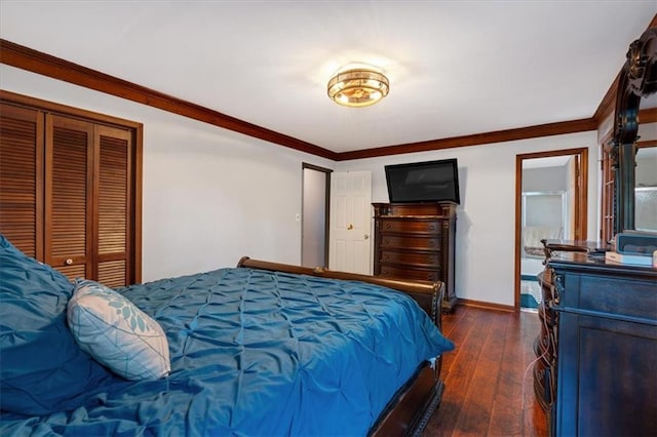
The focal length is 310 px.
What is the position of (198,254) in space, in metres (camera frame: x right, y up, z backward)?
(-1.40, -0.39, -3.33)

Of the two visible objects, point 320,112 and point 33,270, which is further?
point 320,112

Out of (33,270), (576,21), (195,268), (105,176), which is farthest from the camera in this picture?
(195,268)

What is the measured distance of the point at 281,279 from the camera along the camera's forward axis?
2.28 meters

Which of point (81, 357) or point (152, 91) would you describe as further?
point (152, 91)

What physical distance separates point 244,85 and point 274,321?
7.10ft

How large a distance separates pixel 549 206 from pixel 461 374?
625 centimetres

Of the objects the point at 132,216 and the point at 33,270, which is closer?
the point at 33,270

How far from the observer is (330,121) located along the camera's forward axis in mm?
3705

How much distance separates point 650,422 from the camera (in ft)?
4.08

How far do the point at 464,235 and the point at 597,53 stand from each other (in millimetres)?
2594

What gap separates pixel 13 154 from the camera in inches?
85.8

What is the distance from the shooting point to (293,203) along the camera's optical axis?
4.61 meters

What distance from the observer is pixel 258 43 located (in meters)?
2.05

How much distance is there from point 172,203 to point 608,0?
11.5 ft

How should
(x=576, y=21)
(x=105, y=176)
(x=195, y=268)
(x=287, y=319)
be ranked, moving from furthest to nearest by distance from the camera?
1. (x=195, y=268)
2. (x=105, y=176)
3. (x=576, y=21)
4. (x=287, y=319)

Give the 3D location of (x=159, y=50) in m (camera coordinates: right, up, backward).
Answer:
(-1.18, 1.17, -2.16)

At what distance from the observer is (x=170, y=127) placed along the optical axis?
3.08 metres

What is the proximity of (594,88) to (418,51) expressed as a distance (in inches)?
71.2

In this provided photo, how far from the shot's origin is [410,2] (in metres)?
1.64

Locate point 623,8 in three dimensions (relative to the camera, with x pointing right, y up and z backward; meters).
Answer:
(1.58, 1.13, -1.66)

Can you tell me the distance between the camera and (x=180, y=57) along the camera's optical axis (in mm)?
2256

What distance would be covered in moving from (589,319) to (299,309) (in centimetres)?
128
